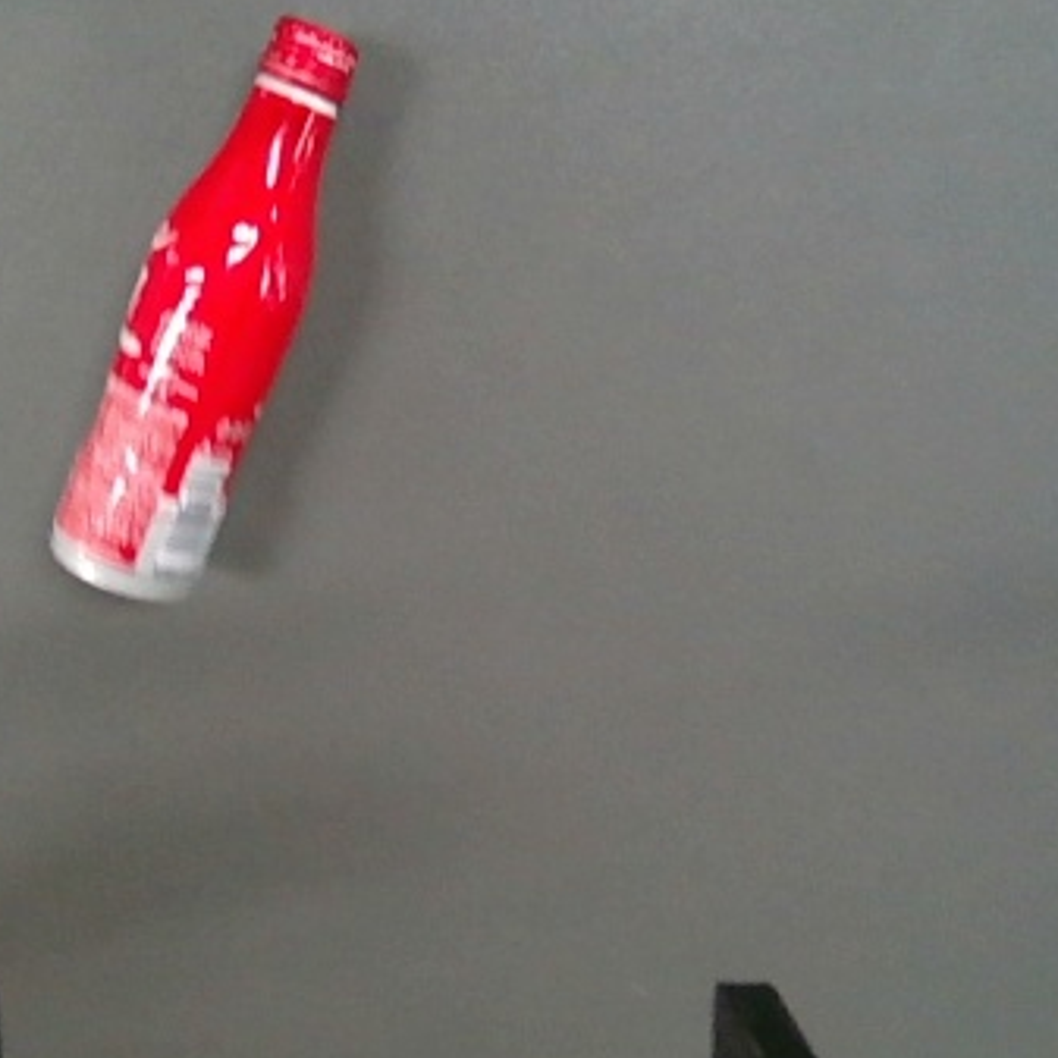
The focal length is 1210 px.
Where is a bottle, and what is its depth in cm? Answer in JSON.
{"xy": [211, 309], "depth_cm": 37.0}
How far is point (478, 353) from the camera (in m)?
0.423
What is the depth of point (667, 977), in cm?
49.8
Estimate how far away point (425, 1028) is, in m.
0.504
